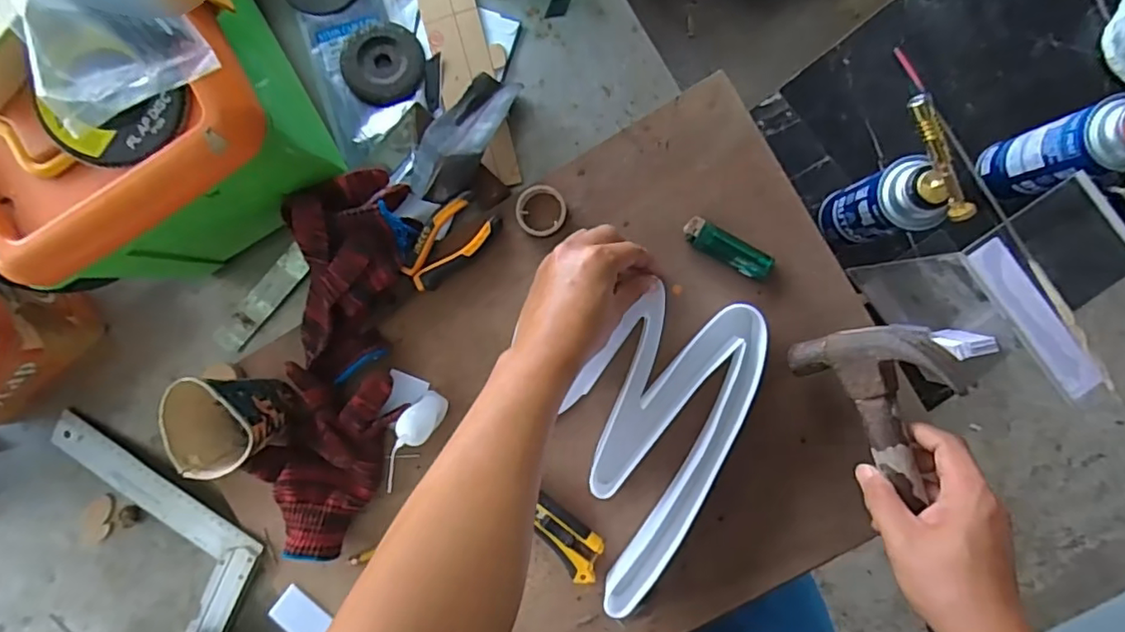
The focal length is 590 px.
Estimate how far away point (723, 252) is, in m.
0.505
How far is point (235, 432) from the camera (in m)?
0.472
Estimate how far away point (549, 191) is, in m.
0.516
